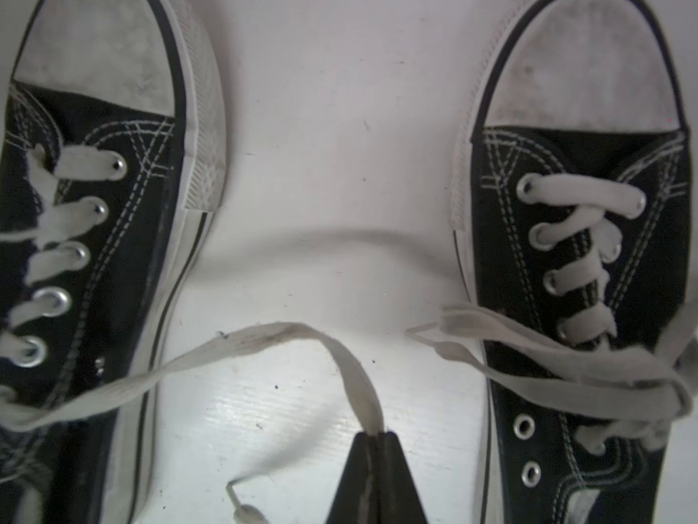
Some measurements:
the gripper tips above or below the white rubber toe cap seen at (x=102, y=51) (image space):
below
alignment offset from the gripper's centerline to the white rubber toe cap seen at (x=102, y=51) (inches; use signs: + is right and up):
(-3.7, 3.9)
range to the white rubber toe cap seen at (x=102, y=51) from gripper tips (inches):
6.1
